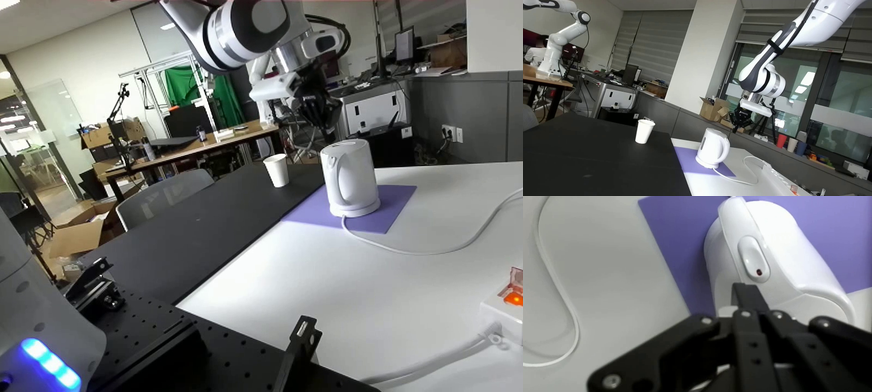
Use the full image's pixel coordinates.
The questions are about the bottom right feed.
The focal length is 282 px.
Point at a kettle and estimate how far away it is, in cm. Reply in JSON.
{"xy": [790, 235], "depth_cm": 28.2}
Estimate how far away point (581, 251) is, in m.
0.399
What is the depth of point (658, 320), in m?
0.481
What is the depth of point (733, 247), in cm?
23.1
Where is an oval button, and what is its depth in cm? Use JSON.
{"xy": [751, 253], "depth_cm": 21.8}
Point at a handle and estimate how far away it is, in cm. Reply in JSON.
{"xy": [734, 218], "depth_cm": 24.5}
